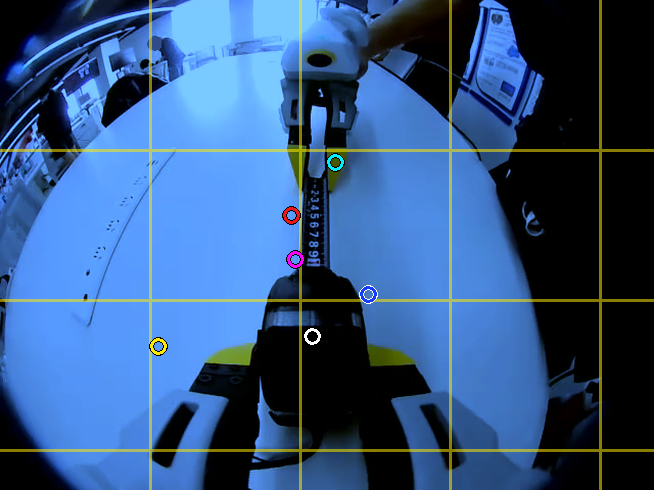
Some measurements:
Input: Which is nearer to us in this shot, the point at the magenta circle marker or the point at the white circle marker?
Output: point at the white circle marker
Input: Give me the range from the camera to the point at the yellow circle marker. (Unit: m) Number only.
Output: 0.128
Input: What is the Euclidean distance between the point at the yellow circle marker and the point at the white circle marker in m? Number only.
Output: 0.152
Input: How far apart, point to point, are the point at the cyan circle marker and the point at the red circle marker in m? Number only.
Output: 0.071
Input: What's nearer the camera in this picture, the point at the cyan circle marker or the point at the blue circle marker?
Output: point at the blue circle marker
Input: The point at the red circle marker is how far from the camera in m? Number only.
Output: 0.207
